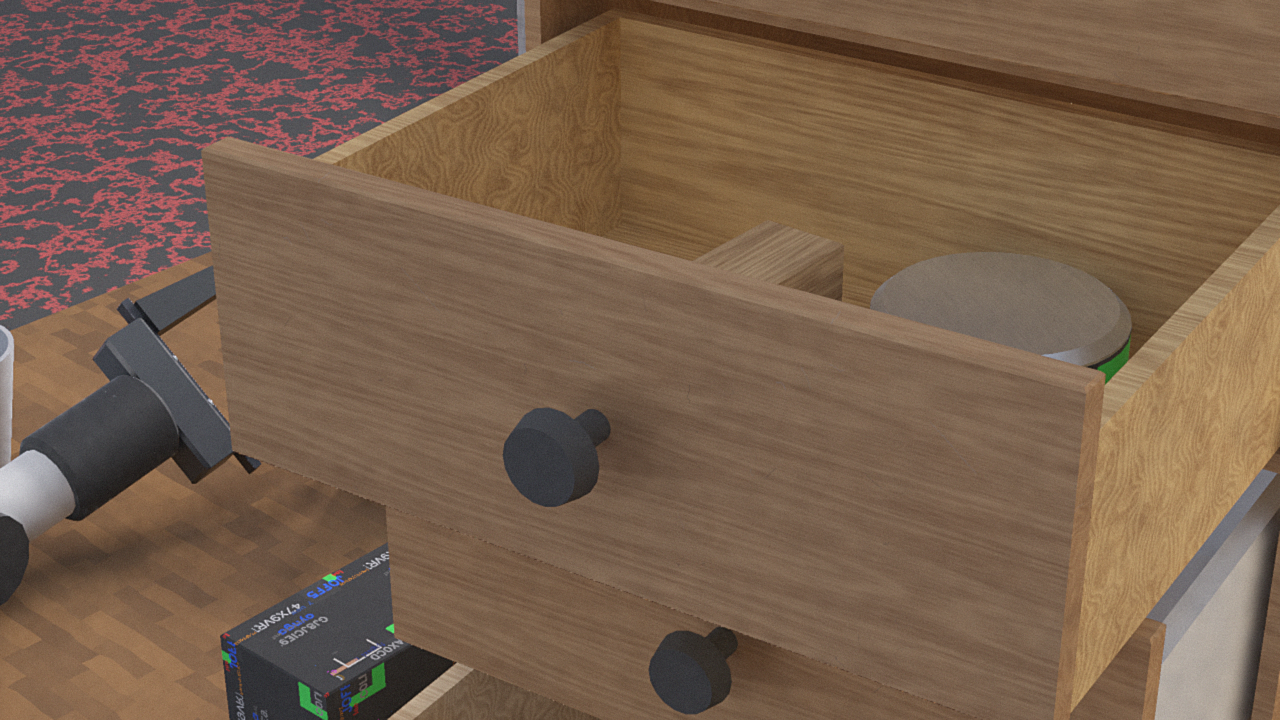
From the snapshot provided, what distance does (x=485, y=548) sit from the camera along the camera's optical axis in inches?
30.75

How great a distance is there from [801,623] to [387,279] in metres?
0.156

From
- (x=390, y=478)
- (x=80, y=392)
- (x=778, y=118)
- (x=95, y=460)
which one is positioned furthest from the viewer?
(x=80, y=392)

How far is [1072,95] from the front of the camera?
94.2cm

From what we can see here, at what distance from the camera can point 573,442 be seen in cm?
60.0

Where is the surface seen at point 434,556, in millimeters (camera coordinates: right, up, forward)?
(-73, -70, 797)

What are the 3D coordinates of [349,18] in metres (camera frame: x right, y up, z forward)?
(-0.622, 0.731, 4.778)

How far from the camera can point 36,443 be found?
1.279 metres

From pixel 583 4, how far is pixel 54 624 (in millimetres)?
596

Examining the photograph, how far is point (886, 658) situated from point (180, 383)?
0.815 metres

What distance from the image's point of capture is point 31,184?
3992 mm

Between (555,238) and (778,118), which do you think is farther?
(778,118)

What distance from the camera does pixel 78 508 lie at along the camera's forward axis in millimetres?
1286

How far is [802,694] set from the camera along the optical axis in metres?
0.725

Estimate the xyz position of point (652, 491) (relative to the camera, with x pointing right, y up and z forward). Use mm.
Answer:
(4, -37, 625)

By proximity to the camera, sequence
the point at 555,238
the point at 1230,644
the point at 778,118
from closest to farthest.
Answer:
the point at 555,238 → the point at 1230,644 → the point at 778,118

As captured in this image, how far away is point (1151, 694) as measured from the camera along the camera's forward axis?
0.656 meters

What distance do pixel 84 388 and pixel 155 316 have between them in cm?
17.8

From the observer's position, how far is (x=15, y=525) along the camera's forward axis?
4.083ft

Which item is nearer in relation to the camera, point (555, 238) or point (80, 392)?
point (555, 238)

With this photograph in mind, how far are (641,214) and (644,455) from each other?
0.258 m

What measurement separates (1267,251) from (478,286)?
22.9cm

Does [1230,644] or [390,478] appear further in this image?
[1230,644]
